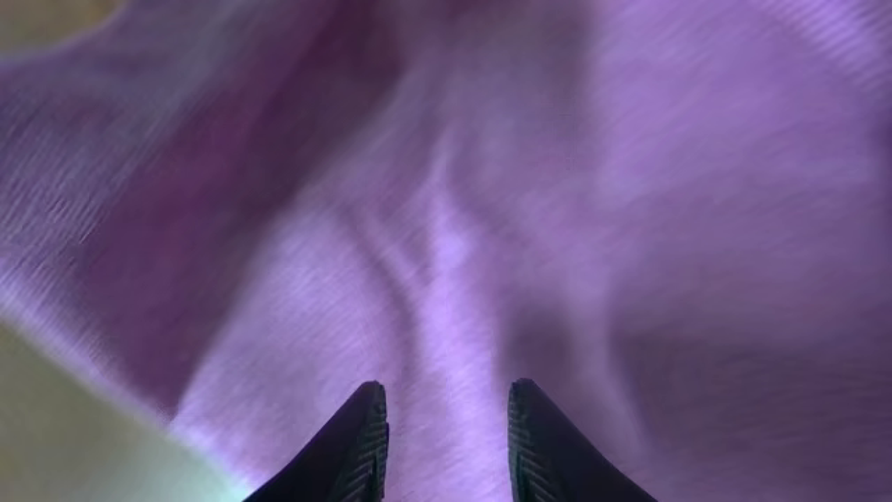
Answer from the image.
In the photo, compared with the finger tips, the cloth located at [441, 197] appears higher.
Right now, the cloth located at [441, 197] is 7.4 centimetres from the gripper tips.
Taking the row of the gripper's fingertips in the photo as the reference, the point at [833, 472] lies below it.
